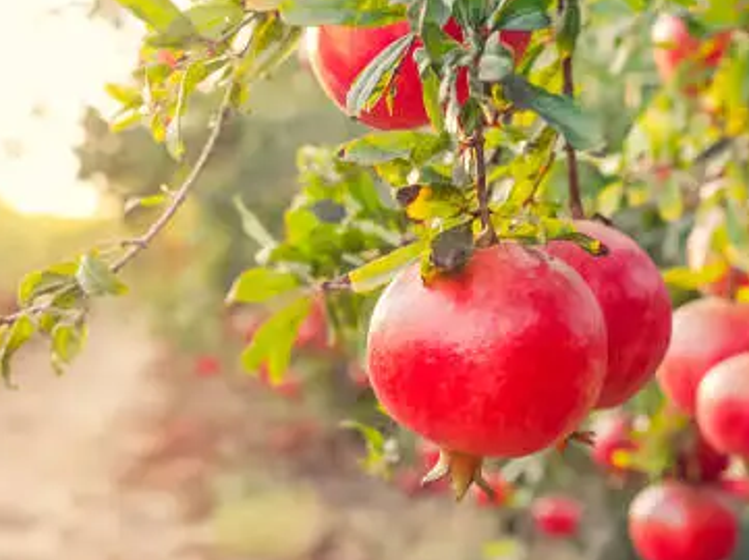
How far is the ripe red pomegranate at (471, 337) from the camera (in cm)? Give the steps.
Opposite edges: (366, 350), (607, 350)
Real size: about 11.8 cm
Size in the image = 607 - 366 = 241 px
Focal length: about 1190 px
Distance = focal length * real size / size in the image = 1190 * 11.8 / 241 = 58.3 cm
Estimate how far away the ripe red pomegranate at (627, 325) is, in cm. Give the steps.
Opposite edges: (575, 219), (631, 397)
Real size: about 10.6 cm
Size in the image = sqrt((631 - 575)^2 + (397 - 219)^2) = 187 px
Distance = focal length * real size / size in the image = 1190 * 10.6 / 187 = 67.5 cm
